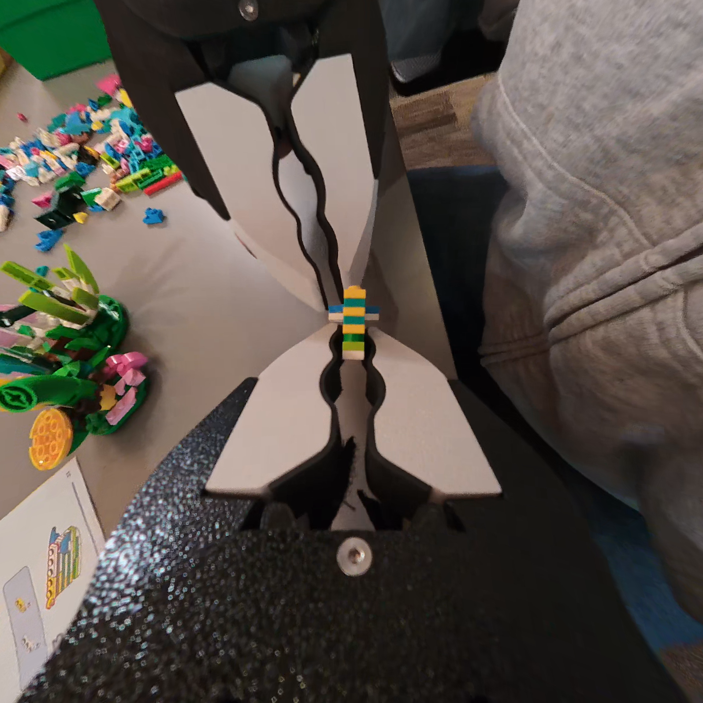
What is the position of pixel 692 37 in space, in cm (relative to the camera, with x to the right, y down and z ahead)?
(10.1, -9.3, 8.8)

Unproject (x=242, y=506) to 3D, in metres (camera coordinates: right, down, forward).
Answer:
(-0.022, 0.032, 0.060)

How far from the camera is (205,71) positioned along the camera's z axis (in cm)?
10.4

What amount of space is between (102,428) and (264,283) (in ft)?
0.436

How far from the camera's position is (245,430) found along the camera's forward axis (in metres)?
0.077

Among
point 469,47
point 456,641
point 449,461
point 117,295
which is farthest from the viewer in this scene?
point 469,47

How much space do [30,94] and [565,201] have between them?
62.2 centimetres

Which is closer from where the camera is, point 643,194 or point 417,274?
point 643,194

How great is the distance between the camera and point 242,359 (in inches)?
7.24

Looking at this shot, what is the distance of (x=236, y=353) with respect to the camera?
7.34 inches

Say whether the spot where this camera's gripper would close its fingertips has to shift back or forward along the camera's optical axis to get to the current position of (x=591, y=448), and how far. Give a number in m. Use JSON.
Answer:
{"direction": "forward", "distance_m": 0.026}

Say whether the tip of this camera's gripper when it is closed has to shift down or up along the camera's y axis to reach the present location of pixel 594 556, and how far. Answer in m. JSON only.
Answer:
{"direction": "down", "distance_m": 0.046}

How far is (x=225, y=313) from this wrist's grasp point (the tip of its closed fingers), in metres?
0.103

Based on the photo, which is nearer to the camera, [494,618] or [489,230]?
[494,618]

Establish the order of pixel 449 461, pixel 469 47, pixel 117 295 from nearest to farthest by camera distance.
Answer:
1. pixel 449 461
2. pixel 117 295
3. pixel 469 47

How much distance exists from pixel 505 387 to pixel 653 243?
0.150 metres

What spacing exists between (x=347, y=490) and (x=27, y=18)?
58.9 centimetres

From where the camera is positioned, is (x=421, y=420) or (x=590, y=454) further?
(x=590, y=454)

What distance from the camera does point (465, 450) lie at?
7.2 cm

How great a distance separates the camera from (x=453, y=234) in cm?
31.0

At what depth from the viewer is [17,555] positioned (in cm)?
17.2

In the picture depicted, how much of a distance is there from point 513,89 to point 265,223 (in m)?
0.128

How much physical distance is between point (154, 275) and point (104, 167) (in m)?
0.150

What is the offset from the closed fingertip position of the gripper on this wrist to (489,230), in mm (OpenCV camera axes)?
(137, -111, 150)

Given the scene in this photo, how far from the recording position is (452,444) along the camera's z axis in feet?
0.242

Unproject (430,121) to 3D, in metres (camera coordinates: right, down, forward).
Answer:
(0.318, -0.926, 1.188)

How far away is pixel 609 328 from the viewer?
0.119m
